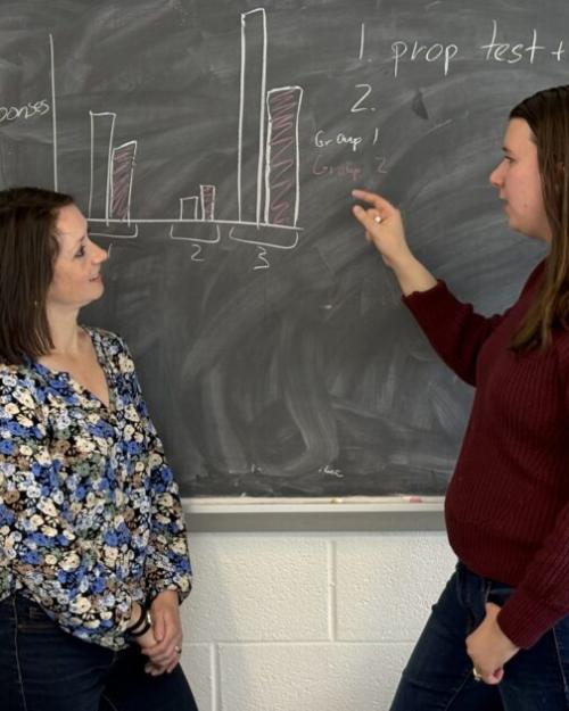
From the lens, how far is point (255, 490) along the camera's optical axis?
76.5 inches

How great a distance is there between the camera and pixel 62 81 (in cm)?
185

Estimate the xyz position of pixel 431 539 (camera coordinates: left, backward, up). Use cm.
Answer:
(-32, -198, -40)

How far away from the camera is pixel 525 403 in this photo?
1.39 meters

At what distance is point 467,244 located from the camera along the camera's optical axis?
185cm

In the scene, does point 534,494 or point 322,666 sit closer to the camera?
point 534,494

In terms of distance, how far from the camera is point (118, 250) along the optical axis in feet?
6.22

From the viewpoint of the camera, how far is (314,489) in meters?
1.93

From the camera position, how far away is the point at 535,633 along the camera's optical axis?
1.37m

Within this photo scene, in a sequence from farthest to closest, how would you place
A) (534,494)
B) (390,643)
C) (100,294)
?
(390,643)
(100,294)
(534,494)

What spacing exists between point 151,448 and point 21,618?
1.32 feet

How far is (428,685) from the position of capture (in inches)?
66.2

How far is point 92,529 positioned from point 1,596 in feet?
0.63

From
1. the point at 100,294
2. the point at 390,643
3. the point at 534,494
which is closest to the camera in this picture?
the point at 534,494

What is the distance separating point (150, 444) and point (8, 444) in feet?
1.14

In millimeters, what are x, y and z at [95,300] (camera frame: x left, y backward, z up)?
(391, -1895, 113)

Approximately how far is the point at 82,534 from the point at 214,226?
67 cm

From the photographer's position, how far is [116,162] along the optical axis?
1869 mm

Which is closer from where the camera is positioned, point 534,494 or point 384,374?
point 534,494

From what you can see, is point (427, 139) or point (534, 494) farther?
point (427, 139)

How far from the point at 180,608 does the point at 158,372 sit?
0.54 meters

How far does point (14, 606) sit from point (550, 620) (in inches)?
35.4

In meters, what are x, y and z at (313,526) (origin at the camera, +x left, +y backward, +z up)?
(-0.06, -1.95, -0.36)
